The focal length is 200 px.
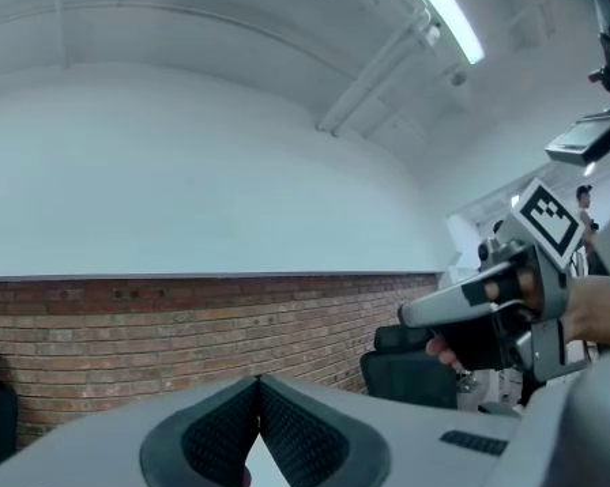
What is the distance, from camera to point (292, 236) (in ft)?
3.79

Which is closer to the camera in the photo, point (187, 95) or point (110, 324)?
point (110, 324)

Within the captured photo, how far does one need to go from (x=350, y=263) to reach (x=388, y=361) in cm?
64.7

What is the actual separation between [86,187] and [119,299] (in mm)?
526

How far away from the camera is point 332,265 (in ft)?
4.16

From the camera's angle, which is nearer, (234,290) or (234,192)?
(234,290)

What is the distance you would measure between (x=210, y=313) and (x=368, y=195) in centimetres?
169.2

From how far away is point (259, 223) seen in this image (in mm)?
1051

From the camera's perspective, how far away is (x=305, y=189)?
140.2 centimetres

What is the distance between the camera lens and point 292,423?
6.8 centimetres

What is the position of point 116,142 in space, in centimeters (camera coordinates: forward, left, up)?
(73.0, 88.6, 56.4)

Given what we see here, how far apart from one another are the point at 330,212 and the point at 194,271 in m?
1.00

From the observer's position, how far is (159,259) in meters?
0.68

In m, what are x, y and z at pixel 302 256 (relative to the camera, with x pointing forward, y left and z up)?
(1.144, 0.010, -0.070)

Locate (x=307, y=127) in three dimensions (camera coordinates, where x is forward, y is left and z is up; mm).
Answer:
(1812, -49, 1050)

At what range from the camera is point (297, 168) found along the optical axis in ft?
4.76

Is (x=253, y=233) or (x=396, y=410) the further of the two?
(x=253, y=233)

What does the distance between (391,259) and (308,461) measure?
186.9 cm

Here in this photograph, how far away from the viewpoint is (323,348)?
3.776 feet

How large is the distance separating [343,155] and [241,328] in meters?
1.79

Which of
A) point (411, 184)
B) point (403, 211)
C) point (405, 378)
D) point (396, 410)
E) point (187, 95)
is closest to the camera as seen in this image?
point (396, 410)

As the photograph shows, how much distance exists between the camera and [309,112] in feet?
6.58

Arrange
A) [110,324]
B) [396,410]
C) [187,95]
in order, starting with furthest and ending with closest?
[187,95], [110,324], [396,410]
